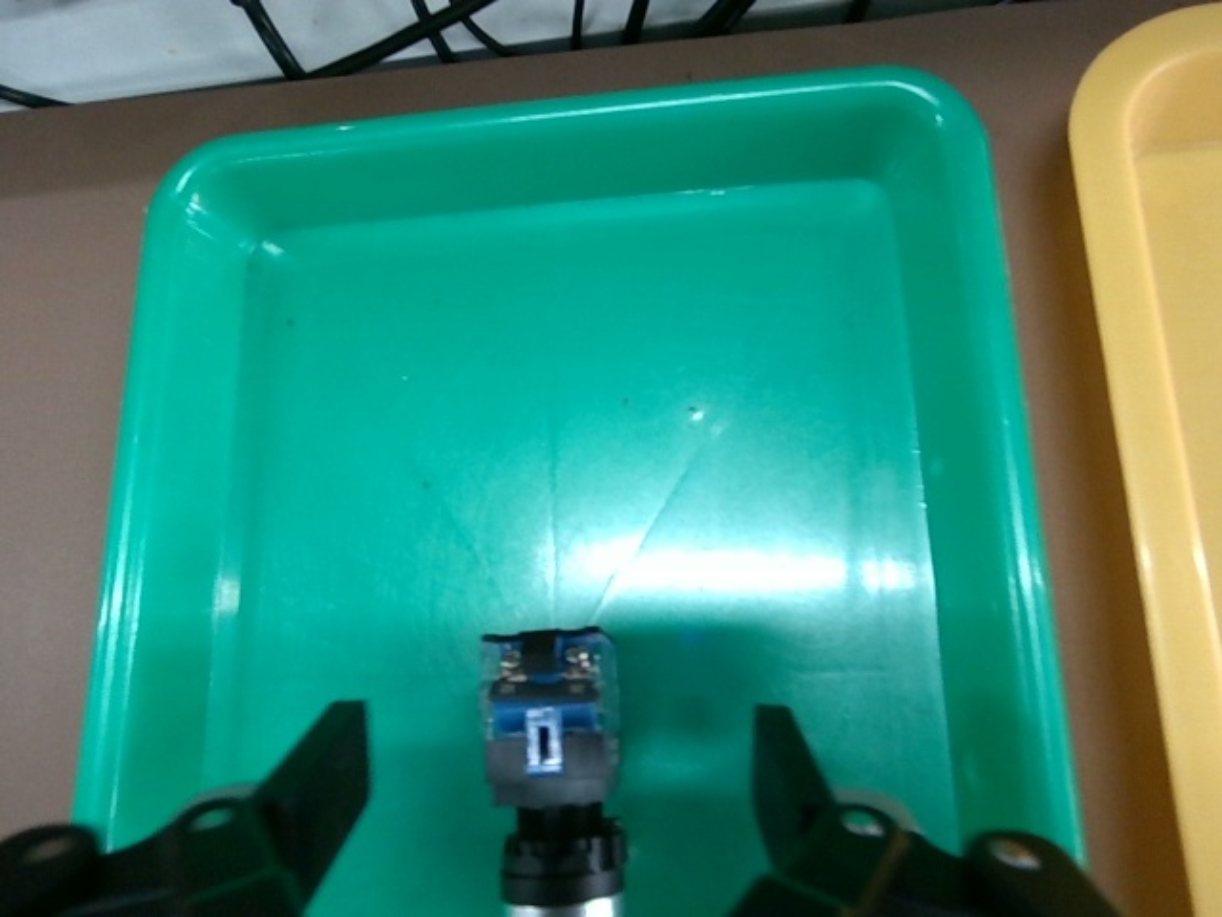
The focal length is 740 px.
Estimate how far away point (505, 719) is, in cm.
17.5
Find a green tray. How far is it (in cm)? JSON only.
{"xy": [652, 367], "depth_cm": 22.6}
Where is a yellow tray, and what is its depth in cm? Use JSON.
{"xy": [1148, 106], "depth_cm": 20.5}
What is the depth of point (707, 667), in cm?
20.6
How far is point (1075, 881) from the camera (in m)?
0.094
